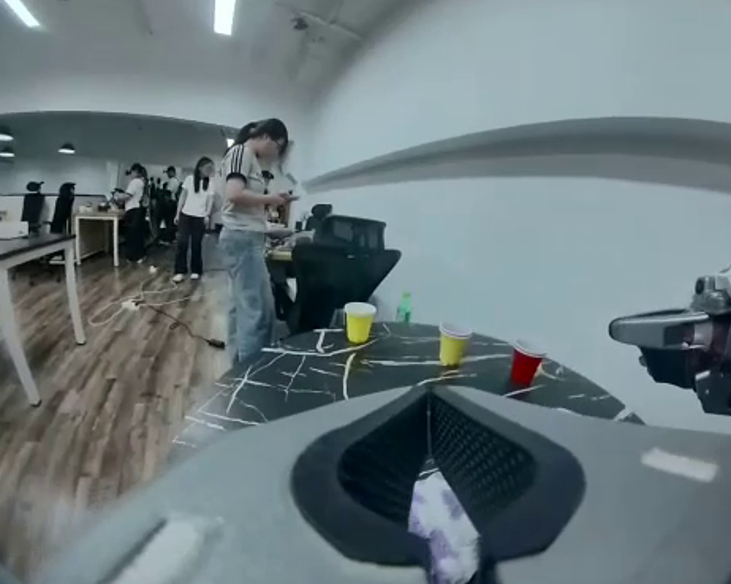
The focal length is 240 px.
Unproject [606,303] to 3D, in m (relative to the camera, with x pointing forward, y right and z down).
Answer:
(0.569, 0.829, 0.060)

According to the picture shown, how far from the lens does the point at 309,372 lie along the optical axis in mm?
440

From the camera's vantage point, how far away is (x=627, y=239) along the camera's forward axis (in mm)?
487

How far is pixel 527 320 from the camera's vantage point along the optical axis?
2.850ft

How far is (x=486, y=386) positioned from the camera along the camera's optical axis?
0.430 meters

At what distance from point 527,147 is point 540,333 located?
846 mm

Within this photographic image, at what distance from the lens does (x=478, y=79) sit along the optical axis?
2.838 ft

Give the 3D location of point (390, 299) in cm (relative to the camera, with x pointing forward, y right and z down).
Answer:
(183.3, 18.5, 6.2)

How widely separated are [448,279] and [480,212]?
1.360 ft

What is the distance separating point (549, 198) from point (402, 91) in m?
1.479

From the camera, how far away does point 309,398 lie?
0.378 metres

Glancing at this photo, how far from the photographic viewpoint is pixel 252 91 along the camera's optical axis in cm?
260.6

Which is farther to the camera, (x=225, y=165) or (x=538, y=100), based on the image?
(x=225, y=165)

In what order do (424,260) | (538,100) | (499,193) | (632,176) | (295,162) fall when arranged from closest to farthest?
(632,176)
(538,100)
(499,193)
(424,260)
(295,162)

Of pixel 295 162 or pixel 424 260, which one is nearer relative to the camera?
pixel 424 260

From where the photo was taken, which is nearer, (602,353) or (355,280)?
(602,353)

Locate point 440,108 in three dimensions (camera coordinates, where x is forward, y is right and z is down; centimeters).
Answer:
(112.5, 39.7, -109.1)

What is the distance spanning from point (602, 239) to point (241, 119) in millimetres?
4051

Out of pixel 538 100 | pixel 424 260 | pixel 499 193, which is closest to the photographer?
pixel 538 100

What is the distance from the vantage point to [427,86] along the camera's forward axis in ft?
3.995

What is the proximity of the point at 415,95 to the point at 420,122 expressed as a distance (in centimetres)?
28.3

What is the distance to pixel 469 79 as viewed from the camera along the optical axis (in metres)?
0.917

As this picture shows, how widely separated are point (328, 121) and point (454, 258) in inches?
115.09
